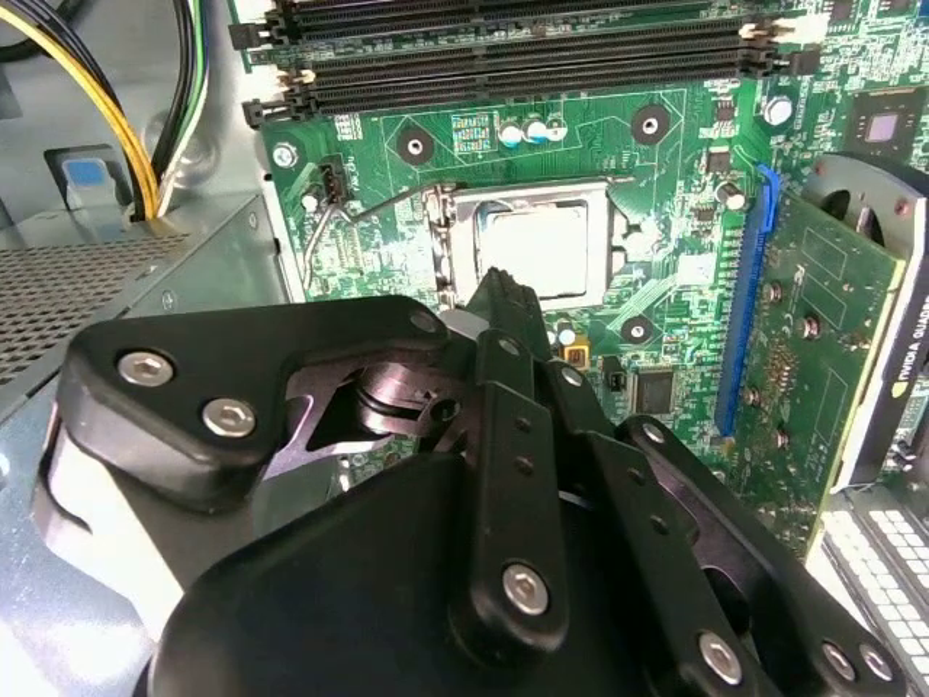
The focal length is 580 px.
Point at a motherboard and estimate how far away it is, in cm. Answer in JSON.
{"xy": [611, 153], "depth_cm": 18.6}
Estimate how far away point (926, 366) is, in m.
0.212
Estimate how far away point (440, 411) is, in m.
0.114
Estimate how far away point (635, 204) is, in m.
0.194
